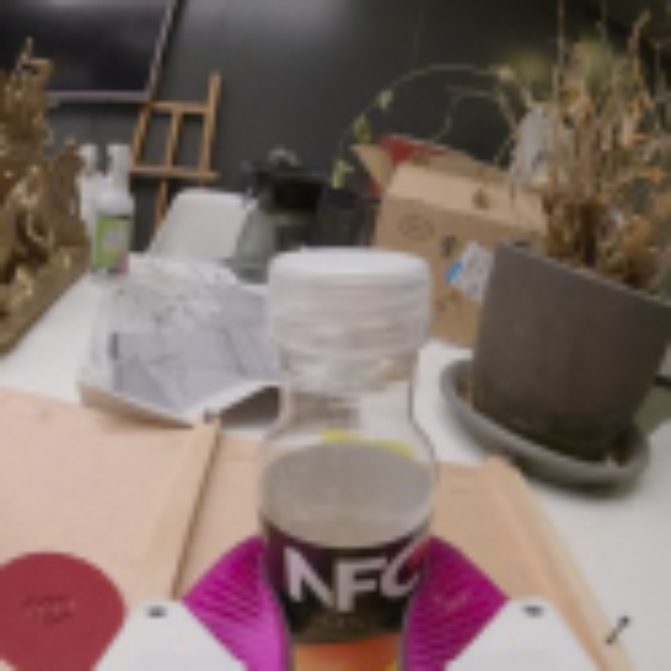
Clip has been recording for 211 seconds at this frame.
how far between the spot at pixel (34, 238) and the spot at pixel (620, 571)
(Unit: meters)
0.794 m

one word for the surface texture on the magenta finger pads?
ridged

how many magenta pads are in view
two pads

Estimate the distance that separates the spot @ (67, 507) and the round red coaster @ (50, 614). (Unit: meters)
0.093 m

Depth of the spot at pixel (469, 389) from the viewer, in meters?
0.563 m

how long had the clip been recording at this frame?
It had been recording for 211 seconds.

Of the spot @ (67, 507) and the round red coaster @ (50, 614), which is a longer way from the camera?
The spot @ (67, 507)

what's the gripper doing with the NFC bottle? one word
grasping

